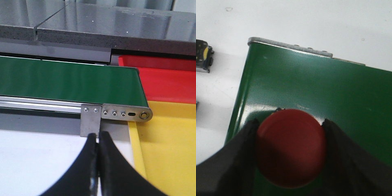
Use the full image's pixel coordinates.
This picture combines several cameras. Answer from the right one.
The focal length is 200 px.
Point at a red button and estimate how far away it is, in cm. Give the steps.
Position in the image: (291, 152)
Edge pixels: (254, 148), (325, 148)
Size in pixels = 325 - 254 = 71 px
Actual size ≈ 3.8 cm
Depth = focal length × actual size / size in pixels = 200 × 3.8 / 71 = 10.7 cm
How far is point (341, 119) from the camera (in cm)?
18.1
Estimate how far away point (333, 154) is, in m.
0.101
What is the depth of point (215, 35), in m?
0.256
